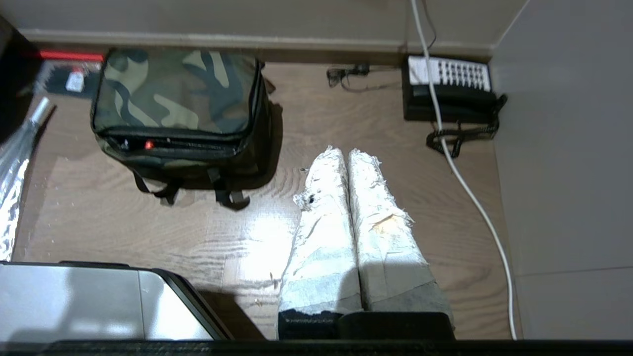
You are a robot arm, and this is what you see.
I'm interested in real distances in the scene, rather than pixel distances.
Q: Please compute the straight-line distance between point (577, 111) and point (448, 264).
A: distance from point (577, 111) to point (448, 264) is roughly 36.1 cm
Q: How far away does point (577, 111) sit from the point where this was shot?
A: The image puts point (577, 111) at a depth of 50.6 cm.
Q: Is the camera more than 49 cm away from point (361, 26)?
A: yes
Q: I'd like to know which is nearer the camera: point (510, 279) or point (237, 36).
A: Between point (237, 36) and point (510, 279), the nearer to the camera turns out to be point (510, 279).
